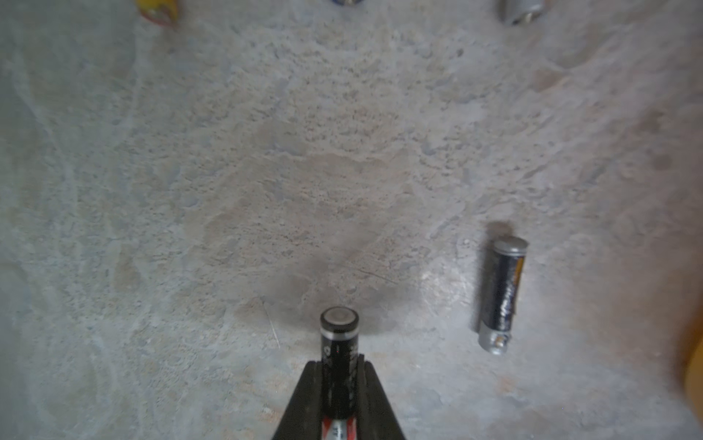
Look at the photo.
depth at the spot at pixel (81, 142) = 9.1 cm
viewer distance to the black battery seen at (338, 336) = 8.1 cm
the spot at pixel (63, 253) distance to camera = 10.7 cm
